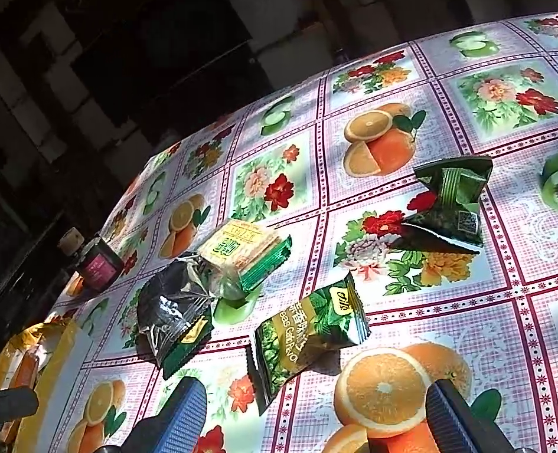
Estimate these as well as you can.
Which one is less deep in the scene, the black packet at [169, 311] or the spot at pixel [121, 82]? The black packet at [169, 311]
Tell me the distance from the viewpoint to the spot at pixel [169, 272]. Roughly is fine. 28 cm
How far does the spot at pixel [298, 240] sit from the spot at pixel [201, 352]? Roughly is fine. 11 cm
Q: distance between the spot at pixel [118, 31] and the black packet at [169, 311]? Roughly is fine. 266 cm
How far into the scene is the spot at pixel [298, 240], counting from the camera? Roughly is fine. 29 cm
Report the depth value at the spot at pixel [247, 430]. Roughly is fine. 17 cm
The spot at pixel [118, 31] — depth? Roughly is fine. 216 cm
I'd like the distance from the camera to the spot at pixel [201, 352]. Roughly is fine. 24 cm
